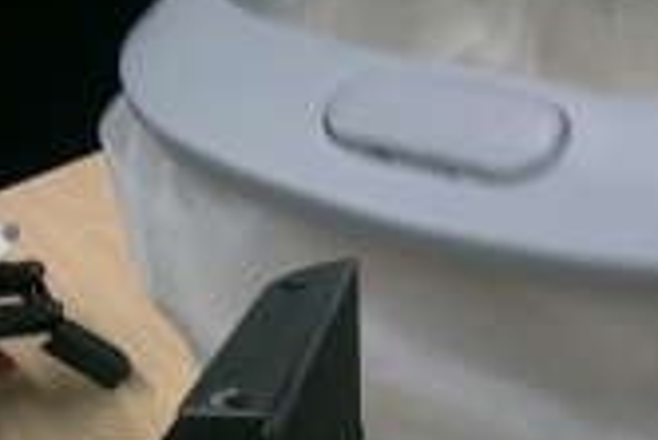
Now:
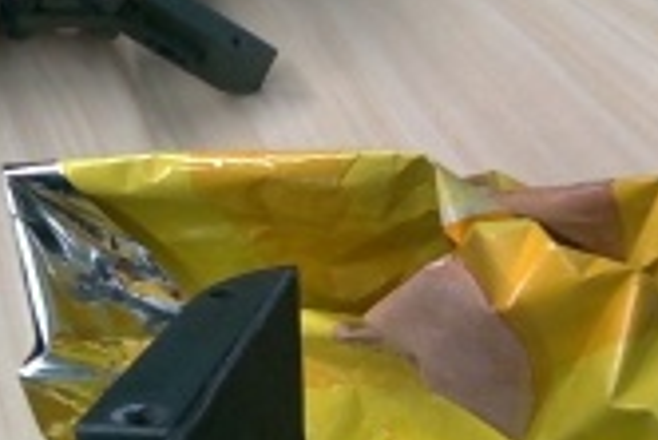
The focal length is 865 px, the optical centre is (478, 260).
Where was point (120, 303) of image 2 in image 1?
out of view
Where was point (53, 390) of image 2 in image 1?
out of view
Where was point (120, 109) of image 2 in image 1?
out of view
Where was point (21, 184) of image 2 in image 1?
out of view
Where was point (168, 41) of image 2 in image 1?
out of view
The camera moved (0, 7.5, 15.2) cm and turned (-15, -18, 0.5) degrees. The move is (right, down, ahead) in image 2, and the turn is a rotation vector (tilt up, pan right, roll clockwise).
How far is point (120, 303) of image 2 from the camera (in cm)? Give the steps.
Match in image 1: out of view, so can't triangulate
Depth by eye ≈ 13.2 cm
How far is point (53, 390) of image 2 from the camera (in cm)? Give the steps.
Match in image 1: out of view, so can't triangulate
Depth by eye ≈ 12.2 cm
